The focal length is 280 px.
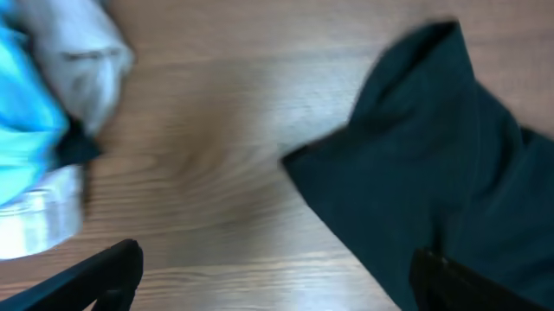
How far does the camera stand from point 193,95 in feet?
0.928

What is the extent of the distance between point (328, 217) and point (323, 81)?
0.467 ft

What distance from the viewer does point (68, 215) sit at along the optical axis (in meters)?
0.247

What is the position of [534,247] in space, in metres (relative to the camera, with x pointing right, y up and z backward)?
(0.287, -0.103, -0.312)

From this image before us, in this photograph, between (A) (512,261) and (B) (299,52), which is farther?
(A) (512,261)

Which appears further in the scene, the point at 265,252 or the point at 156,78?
the point at 265,252

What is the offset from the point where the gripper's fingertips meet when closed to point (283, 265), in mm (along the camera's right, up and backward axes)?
(7, -86, -210)

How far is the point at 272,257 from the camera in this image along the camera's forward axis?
0.304 metres

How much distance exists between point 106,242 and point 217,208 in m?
0.123

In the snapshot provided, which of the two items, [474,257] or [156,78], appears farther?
[474,257]

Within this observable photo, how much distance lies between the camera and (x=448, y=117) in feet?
0.965

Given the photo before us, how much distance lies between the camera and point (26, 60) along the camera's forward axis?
16.5cm

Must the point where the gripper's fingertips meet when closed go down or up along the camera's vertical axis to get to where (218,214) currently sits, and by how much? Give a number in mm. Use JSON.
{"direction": "down", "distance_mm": 28}

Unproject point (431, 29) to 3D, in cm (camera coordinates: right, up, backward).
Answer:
(15.6, 12.9, -28.4)

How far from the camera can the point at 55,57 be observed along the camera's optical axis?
0.696 feet

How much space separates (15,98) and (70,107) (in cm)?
7.2

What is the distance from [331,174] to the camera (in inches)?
11.67

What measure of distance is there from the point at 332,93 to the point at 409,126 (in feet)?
0.291

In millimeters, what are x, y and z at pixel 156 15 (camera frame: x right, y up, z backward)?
(-119, 138, -274)

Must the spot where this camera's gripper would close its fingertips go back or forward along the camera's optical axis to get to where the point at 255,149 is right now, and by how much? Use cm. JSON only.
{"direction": "forward", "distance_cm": 19.5}

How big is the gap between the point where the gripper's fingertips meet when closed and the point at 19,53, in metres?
0.187

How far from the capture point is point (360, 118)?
29.1 centimetres

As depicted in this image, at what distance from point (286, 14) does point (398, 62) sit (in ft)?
0.405

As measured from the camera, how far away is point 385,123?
0.961ft

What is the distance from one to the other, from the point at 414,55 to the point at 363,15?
0.067m
